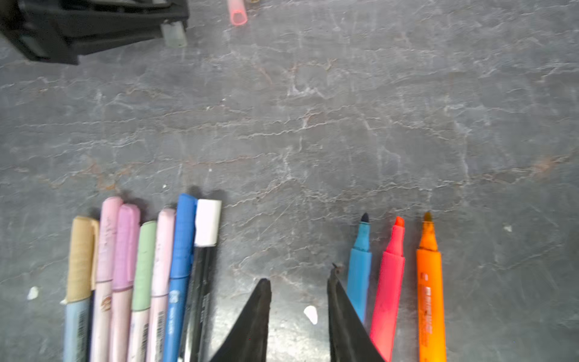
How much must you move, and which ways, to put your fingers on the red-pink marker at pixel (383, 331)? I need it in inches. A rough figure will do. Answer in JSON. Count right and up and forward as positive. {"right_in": 2, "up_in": -2, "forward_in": 1}
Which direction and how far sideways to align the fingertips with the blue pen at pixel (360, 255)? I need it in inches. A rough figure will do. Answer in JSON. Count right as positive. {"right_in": 2}
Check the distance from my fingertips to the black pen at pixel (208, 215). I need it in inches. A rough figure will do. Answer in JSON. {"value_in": 4}
